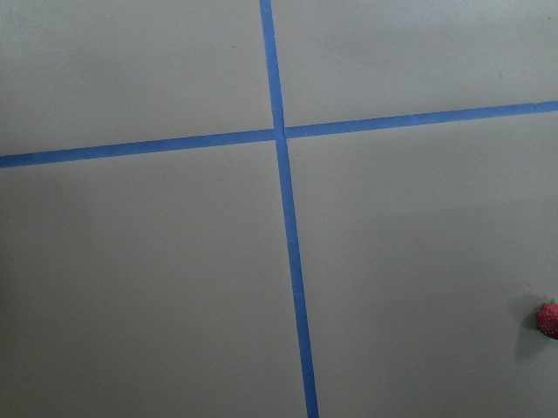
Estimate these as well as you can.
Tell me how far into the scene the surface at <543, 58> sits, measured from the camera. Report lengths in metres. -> 0.364
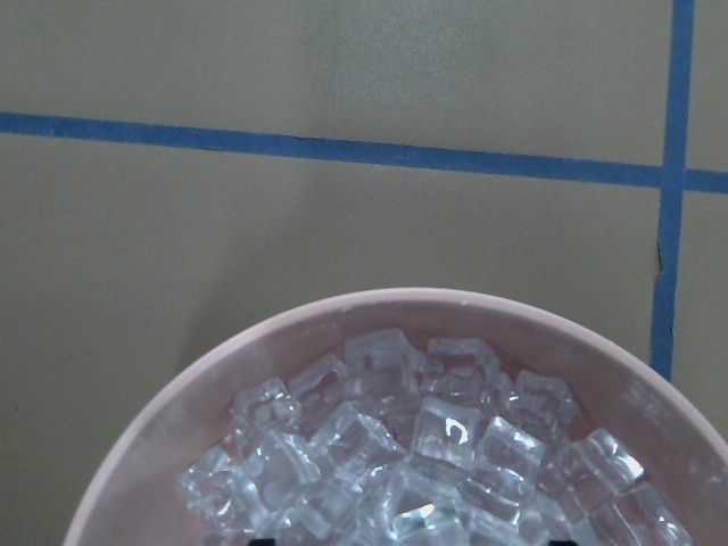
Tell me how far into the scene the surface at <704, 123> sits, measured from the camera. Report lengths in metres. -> 0.240
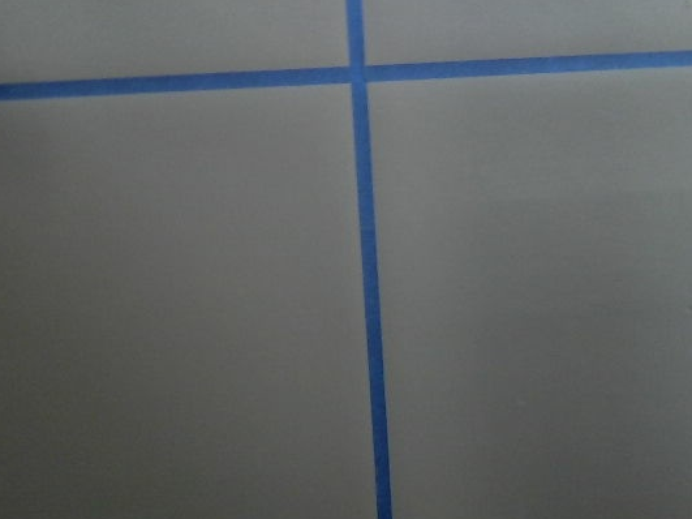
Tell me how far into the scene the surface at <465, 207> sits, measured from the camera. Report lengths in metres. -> 0.371
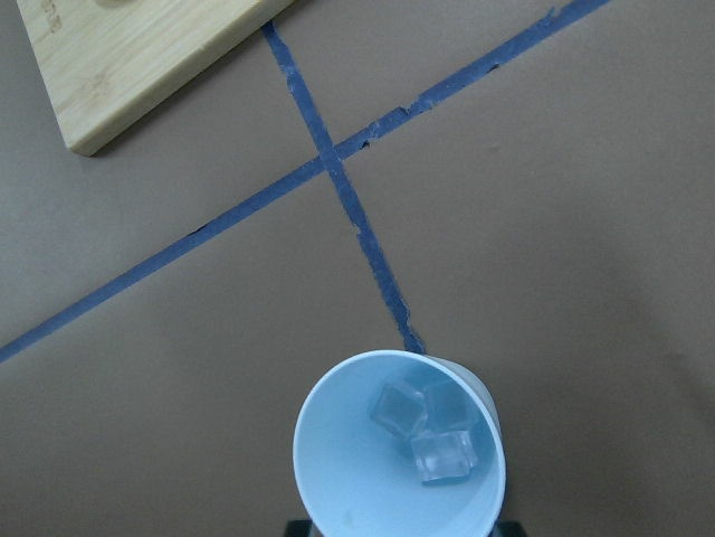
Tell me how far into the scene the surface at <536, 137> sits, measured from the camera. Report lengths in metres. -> 0.253
